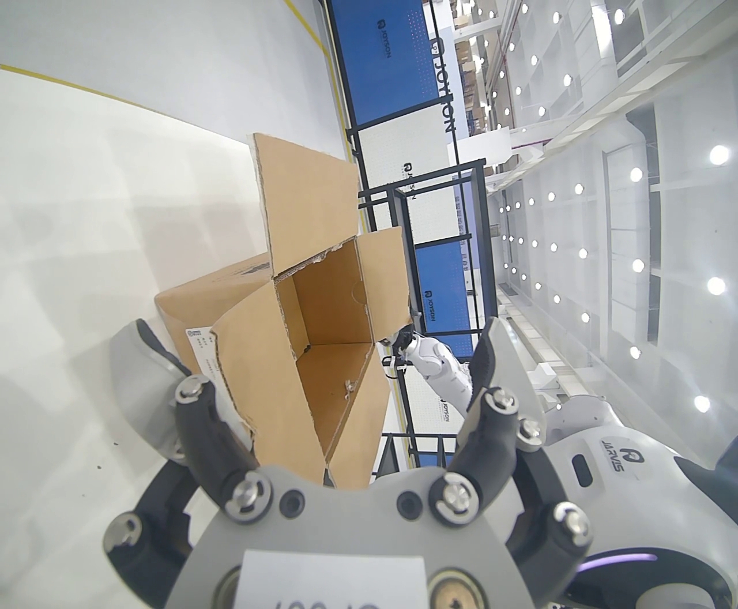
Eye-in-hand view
1. Give the depth of the box at (322, 322) relative to the camera. A rough figure will do. Don't use digits.
two feet
2. How far is the box at (322, 322) located from the spot at pixel (629, 156)? A rough figure will do. Don't use digits.
seventeen feet
3. Compute the norm of the vector from the spot at pixel (651, 373) to the spot at pixel (372, 33). A rough figure will do. Don't use digits.
eighteen feet
4. Quick sanity check: the spot at pixel (414, 446) more than 15 feet out from the camera? Yes or no?
no
5. Distance between the spot at pixel (493, 149) and the spot at pixel (345, 443) please
A rough figure will do. Don't use digits.
sixteen feet
